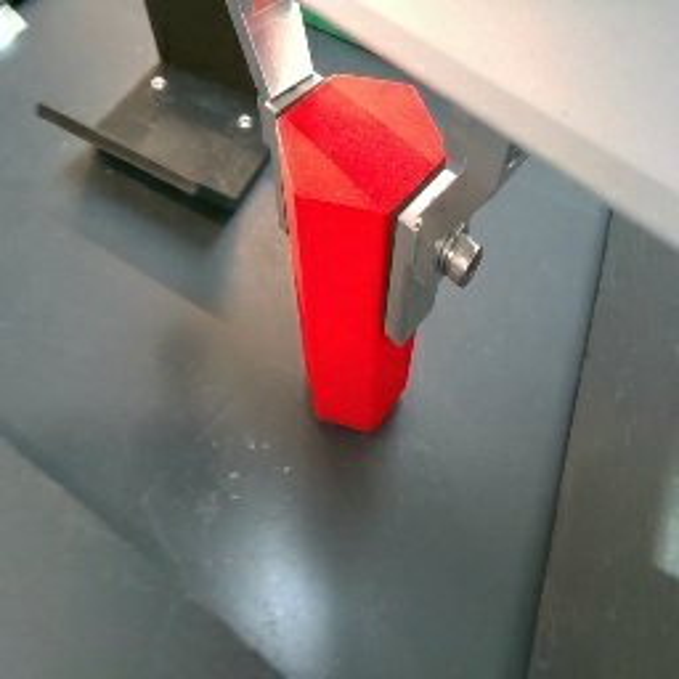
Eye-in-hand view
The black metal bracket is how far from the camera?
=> around 28.4 cm
